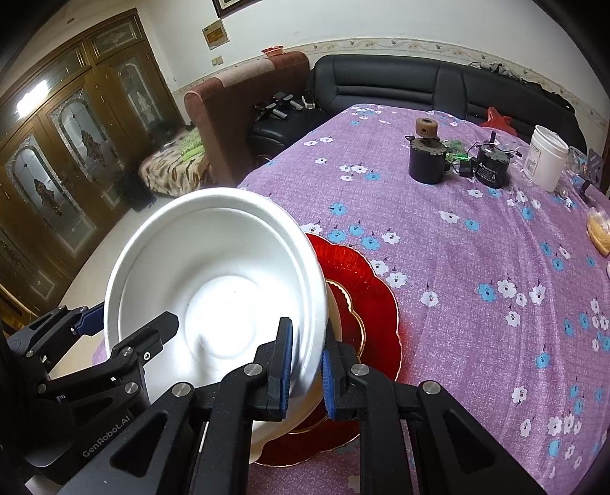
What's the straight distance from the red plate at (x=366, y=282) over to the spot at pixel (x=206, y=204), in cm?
13.5 cm

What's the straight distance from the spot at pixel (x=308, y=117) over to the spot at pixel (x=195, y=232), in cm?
136.3 cm

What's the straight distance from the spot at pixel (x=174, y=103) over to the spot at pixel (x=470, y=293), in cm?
352.6 cm

